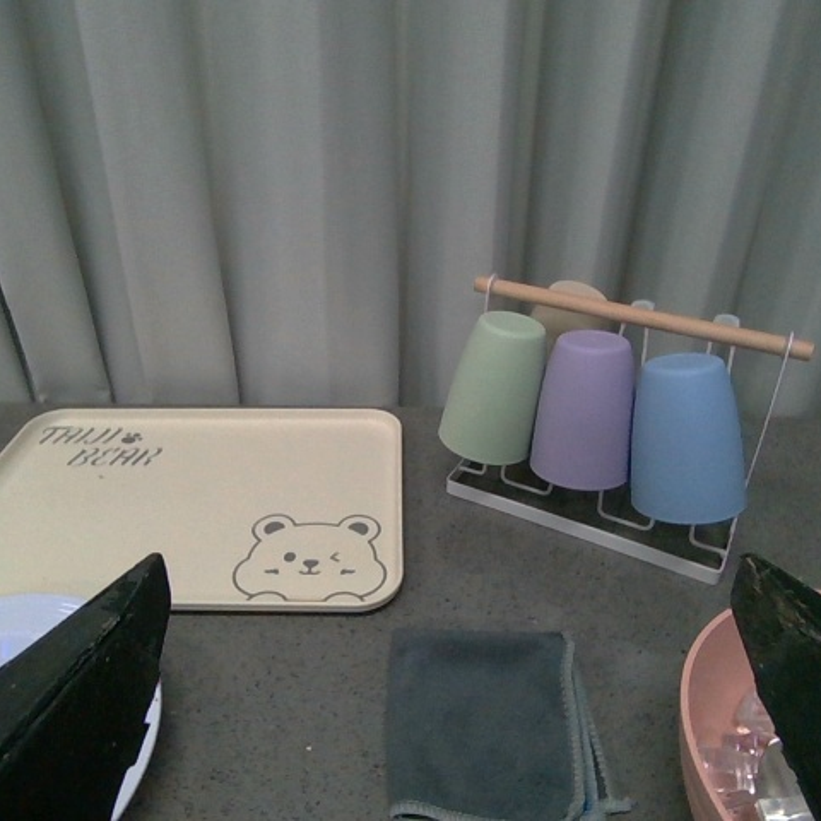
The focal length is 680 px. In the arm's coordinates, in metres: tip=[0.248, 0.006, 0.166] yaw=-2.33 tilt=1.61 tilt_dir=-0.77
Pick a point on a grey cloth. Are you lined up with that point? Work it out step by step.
Grey cloth: at (491, 720)
Where the gripper would land if it went straight down: below the image
Offset right in the image ≈ 0.050 m
Offset up in the image ≈ 0.194 m
Image right, in the arm's axes = (cos(yaw), sin(yaw)) = (cos(-2.33), sin(-2.33)) = (-0.688, -0.725)
Image up, in the arm's axes = (-sin(yaw), cos(yaw)) = (0.725, -0.688)
Move = offset right * image right + offset up * image up = 0.050 * (-0.688, -0.725) + 0.194 * (0.725, -0.688) = (0.106, -0.170) m
Target = tip + move = (0.248, 0.006) + (0.106, -0.170) = (0.354, -0.164) m
Length of the move = sqrt(0.106^2 + (-0.170)^2) = 0.200 m
Lined up (within 0.02 m)? 0.200 >= 0.02, so no
